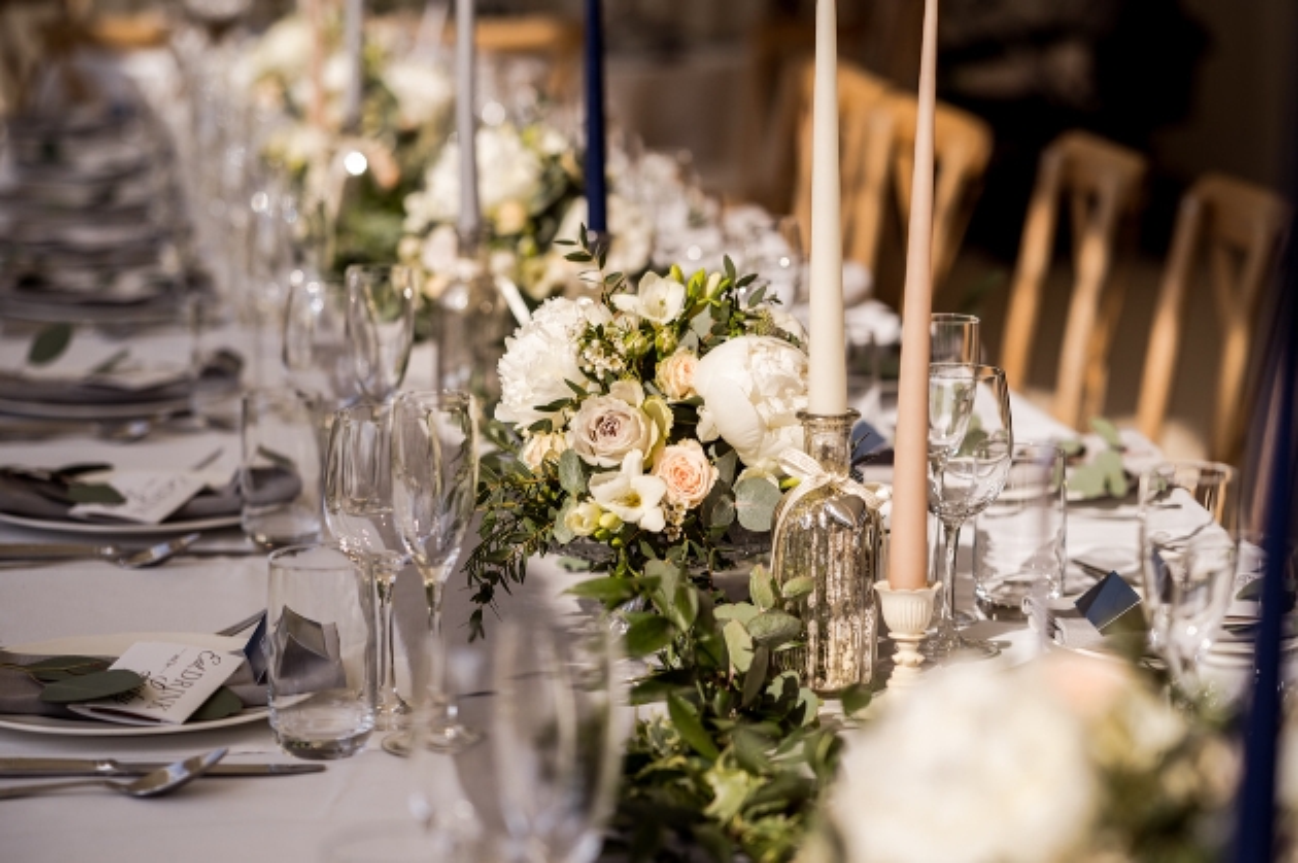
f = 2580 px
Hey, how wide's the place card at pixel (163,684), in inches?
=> Around 2.1 in.
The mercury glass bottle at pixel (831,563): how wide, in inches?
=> Around 2.4 in.
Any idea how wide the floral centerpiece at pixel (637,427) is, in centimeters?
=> Around 24.3 cm.
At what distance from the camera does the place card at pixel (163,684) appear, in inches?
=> Around 59.6 in.
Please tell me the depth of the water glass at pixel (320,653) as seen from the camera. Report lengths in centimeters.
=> Around 146.8 cm.
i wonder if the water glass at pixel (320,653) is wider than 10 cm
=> No.
